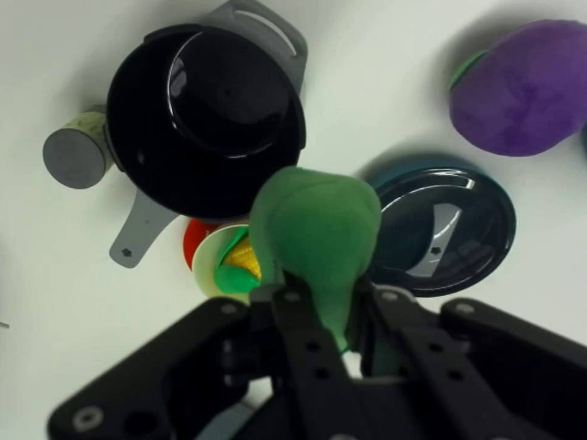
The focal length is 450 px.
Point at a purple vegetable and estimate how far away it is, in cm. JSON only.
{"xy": [531, 89], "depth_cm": 24.2}
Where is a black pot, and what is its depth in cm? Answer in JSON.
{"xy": [142, 128], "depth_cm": 29.3}
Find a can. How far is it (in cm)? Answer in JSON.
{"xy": [74, 158], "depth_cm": 29.7}
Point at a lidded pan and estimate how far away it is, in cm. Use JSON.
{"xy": [441, 245], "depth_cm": 31.9}
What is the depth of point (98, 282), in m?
0.432
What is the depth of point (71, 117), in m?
0.352
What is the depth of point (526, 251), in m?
0.361
